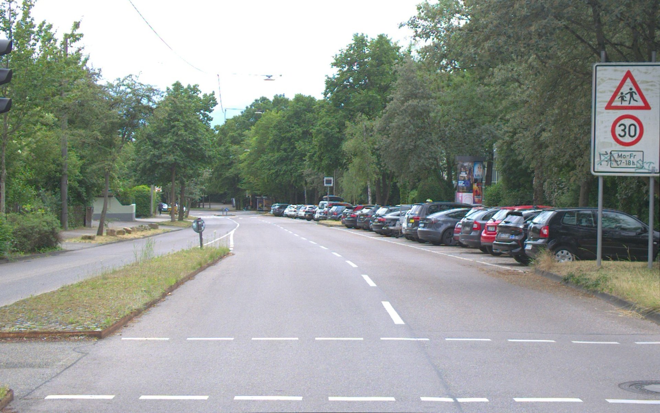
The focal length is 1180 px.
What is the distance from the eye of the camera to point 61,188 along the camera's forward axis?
2186 inches

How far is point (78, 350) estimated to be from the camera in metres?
12.0

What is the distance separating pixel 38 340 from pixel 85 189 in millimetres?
49239

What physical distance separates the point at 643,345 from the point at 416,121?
175ft

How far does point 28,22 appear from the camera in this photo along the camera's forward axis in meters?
30.8

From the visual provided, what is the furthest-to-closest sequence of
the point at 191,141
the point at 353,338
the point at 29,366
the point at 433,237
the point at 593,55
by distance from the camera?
the point at 191,141
the point at 433,237
the point at 593,55
the point at 353,338
the point at 29,366

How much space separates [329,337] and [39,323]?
3254mm

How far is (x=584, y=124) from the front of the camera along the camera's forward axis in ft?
97.1

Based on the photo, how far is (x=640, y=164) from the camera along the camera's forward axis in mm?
21030

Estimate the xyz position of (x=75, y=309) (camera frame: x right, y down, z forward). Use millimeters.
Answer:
(-3156, 1324, 14712)

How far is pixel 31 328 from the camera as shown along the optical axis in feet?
42.2

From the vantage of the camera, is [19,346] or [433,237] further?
[433,237]

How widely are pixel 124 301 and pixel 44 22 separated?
17347 mm

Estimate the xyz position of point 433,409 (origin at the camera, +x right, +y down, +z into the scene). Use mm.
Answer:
(774, 1497, 8585)

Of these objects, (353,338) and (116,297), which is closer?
(353,338)

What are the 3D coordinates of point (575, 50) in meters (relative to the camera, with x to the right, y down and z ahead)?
(4.88, -2.96, 23.17)

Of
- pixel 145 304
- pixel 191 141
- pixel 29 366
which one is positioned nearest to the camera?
pixel 29 366

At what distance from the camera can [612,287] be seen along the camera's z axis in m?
18.6

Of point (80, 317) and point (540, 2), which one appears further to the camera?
point (540, 2)

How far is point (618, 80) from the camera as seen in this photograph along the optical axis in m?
21.1

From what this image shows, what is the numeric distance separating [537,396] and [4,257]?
22.2 m

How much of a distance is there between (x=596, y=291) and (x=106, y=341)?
9386mm

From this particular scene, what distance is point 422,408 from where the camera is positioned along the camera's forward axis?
865cm
